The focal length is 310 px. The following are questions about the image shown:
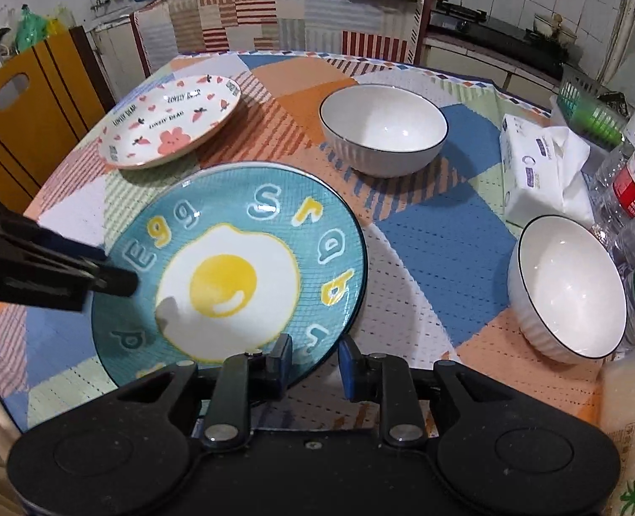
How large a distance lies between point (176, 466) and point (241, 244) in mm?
209

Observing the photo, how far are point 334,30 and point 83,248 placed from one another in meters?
1.21

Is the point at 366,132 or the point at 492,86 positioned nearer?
the point at 366,132

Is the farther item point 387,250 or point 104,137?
point 104,137

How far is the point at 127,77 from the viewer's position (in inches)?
53.61

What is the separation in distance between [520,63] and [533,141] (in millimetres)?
1037

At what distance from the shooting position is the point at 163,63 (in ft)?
4.13

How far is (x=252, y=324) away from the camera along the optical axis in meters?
0.20

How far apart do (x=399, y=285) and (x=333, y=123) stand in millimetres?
166

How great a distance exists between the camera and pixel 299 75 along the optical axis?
425mm

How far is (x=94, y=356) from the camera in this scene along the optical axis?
0.21 m

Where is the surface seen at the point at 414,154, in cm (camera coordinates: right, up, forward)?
(7.8, 8.4, 23.6)

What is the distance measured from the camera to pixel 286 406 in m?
0.19

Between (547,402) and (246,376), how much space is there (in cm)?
23.8

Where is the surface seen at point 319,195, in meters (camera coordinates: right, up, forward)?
(0.001, 0.043, 0.216)

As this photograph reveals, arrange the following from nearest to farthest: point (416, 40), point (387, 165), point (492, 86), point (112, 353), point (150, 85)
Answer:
point (112, 353)
point (387, 165)
point (492, 86)
point (150, 85)
point (416, 40)

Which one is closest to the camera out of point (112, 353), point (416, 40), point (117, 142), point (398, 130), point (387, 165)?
point (112, 353)

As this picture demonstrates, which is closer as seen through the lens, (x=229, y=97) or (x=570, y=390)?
(x=570, y=390)

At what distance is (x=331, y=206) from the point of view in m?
0.21

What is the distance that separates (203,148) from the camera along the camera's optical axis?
13.22 inches

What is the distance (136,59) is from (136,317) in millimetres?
1760

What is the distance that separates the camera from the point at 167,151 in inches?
12.96

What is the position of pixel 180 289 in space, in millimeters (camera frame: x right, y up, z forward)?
(-107, -24, 229)
